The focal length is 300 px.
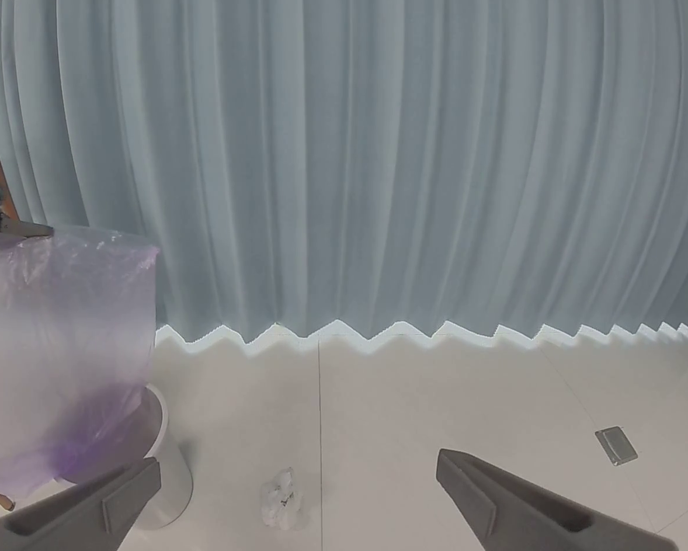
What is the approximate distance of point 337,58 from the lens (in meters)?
0.639

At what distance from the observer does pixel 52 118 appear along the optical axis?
0.549 metres

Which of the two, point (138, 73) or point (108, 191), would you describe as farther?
point (108, 191)

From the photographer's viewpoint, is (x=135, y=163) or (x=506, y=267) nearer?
(x=135, y=163)

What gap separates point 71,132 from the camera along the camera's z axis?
54.9 centimetres

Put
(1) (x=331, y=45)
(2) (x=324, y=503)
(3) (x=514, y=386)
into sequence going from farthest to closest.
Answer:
(3) (x=514, y=386) → (1) (x=331, y=45) → (2) (x=324, y=503)

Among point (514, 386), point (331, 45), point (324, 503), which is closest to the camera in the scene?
point (324, 503)

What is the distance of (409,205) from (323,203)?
0.217m

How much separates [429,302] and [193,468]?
789 millimetres

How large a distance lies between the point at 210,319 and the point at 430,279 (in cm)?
70.3

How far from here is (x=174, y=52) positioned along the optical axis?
582 millimetres

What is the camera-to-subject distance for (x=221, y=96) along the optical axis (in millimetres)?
598

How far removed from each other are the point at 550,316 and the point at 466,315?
12.92 inches

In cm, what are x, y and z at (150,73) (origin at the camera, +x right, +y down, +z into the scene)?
(-43.1, -49.4, 56.0)

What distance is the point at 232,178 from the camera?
27.08 inches

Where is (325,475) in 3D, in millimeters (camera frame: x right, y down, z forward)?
(-29, 418, 551)

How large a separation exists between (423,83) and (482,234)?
427 millimetres

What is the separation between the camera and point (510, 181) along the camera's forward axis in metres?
0.768

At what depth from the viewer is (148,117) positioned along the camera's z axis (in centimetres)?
59.4

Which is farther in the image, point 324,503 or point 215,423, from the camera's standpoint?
point 215,423

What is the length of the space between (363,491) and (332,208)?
0.681 metres

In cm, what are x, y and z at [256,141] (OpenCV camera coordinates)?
(-21.2, -34.1, 71.5)

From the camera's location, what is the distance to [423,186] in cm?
75.2
